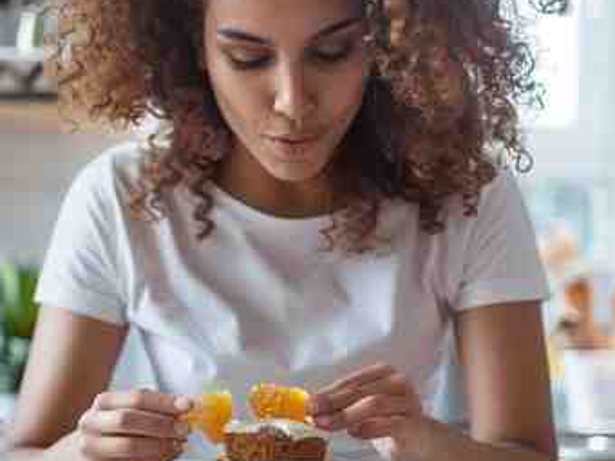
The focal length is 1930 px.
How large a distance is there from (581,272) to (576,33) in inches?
24.1

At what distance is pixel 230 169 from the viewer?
214 centimetres

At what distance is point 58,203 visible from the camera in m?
4.02

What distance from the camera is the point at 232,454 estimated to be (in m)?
1.62

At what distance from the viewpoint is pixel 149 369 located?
7.29 feet

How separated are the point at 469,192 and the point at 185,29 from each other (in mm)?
372

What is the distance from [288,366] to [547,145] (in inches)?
92.1

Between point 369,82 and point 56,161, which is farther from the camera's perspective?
point 56,161

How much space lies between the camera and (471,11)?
205 cm

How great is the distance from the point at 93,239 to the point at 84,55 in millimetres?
235

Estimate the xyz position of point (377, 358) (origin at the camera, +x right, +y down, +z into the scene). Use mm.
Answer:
(72, 134, 2019)

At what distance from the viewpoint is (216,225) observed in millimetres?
2095

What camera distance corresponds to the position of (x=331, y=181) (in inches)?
84.1

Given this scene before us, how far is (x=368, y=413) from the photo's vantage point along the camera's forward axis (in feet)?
5.32

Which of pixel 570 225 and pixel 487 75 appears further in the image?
pixel 570 225

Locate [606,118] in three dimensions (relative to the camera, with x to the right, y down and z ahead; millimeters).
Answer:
(658, -247, 4288)

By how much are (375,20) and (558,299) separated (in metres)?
2.20

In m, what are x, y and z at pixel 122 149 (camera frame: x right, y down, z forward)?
(-0.21, -0.09, 2.17)

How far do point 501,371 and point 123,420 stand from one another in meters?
0.55

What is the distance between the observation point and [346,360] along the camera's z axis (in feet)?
6.59
